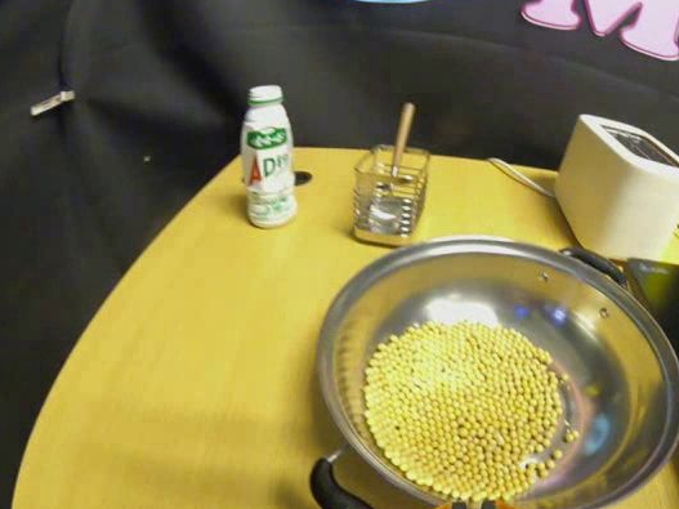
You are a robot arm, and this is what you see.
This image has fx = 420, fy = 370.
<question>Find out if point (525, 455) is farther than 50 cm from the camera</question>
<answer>no</answer>
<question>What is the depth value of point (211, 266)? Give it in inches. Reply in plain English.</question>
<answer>Point (211, 266) has a depth from the camera of 18.9 in.</answer>
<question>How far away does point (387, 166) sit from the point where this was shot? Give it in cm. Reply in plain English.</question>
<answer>In this image, the depth of point (387, 166) is roughly 53.3 cm.</answer>
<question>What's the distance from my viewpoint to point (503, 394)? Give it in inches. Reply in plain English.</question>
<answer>Point (503, 394) lies at roughly 11.4 in from the camera.</answer>
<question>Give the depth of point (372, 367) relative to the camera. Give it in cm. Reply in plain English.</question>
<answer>Point (372, 367) has a depth from the camera of 31.8 cm.</answer>
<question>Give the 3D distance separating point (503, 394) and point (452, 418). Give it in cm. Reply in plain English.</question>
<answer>Between point (503, 394) and point (452, 418), the distance is 5.0 cm.</answer>
